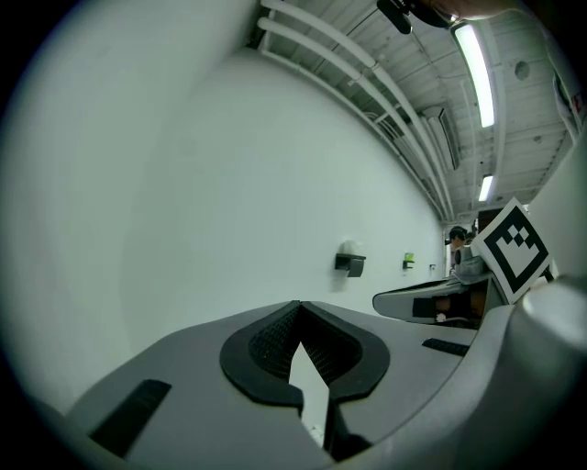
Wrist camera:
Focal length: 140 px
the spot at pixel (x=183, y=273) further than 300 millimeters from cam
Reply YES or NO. YES
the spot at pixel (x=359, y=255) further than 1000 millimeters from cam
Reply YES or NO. NO
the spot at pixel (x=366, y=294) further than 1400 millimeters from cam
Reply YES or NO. NO
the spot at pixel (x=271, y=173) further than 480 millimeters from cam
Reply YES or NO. YES
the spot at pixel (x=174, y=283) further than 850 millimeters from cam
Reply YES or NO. NO
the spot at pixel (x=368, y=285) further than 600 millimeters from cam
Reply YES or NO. YES
